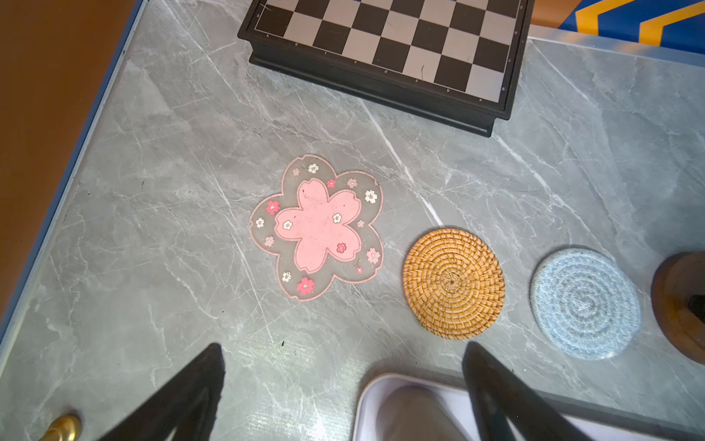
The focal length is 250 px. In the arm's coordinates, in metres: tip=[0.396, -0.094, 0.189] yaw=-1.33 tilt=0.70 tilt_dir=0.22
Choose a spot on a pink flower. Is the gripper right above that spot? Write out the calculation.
Pink flower: pixel (304, 287)
Where the gripper would land: (342, 306)
Gap right in the picture ≈ -0.041 m
Gap up in the picture ≈ 0.019 m
Picture right, in the arm's axes = (cos(yaw), sin(yaw)) = (cos(-1.33), sin(-1.33)) = (0.238, -0.971)
Picture up, in the arm's axes = (-sin(yaw), cos(yaw)) = (0.971, 0.238)
Move = gap right * picture right + gap up * picture up = -0.041 * (0.238, -0.971) + 0.019 * (0.971, 0.238) = (0.009, 0.044) m
New position = tip + move = (0.396, -0.094) + (0.009, 0.044) = (0.405, -0.050) m
Distance to move = sqrt(0.009^2 + 0.044^2) = 0.045 m
Lined up (within 0.02 m)? 0.045 >= 0.02, so no
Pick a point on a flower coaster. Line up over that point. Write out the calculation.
Flower coaster: pixel (309, 224)
Where the gripper would land: (342, 306)
Gap right in the picture ≈ -0.037 m
Gap up in the picture ≈ 0.084 m
Picture right, in the arm's axes = (cos(yaw), sin(yaw)) = (cos(-1.33), sin(-1.33)) = (0.238, -0.971)
Picture up, in the arm's axes = (-sin(yaw), cos(yaw)) = (0.971, 0.238)
Move = gap right * picture right + gap up * picture up = -0.037 * (0.238, -0.971) + 0.084 * (0.971, 0.238) = (0.073, 0.056) m
New position = tip + move = (0.396, -0.094) + (0.073, 0.056) = (0.469, -0.038) m
Distance to move = sqrt(0.073^2 + 0.056^2) = 0.092 m
Lined up before moving (within 0.02 m)? 0.092 >= 0.02, so no
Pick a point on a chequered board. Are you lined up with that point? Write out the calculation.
Chequered board: pixel (444, 42)
Where the gripper would land: (342, 306)
Gap right in the picture ≈ 0.116 m
Gap up in the picture ≈ 0.272 m
Picture right, in the arm's axes = (cos(yaw), sin(yaw)) = (cos(-1.33), sin(-1.33)) = (0.238, -0.971)
Picture up, in the arm's axes = (-sin(yaw), cos(yaw)) = (0.971, 0.238)
Move = gap right * picture right + gap up * picture up = 0.116 * (0.238, -0.971) + 0.272 * (0.971, 0.238) = (0.292, -0.048) m
New position = tip + move = (0.396, -0.094) + (0.292, -0.048) = (0.688, -0.142) m
Distance to move = sqrt(0.292^2 + (-0.048)^2) = 0.296 m
Lined up (within 0.02 m)? 0.296 >= 0.02, so no
